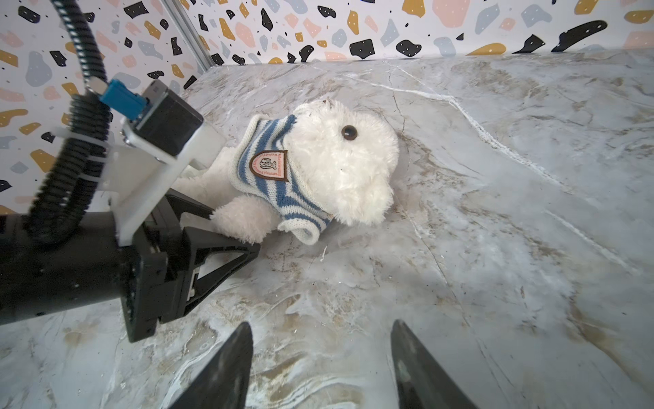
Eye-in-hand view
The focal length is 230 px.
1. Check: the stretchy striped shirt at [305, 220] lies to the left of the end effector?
yes
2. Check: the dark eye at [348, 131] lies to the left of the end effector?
no
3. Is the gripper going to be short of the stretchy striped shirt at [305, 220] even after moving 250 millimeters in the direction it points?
no
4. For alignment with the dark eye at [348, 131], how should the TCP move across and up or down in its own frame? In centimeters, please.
To center the dark eye at [348, 131] on the tool axis, the gripper moves 2.9 centimeters to the right and 4.3 centimeters up.
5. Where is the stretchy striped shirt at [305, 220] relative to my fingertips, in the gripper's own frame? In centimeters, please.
It's 1.3 centimeters to the left, 2.6 centimeters down and 12.6 centimeters forward in the gripper's frame.
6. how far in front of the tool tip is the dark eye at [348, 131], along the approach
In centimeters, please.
17.3 centimeters or so.
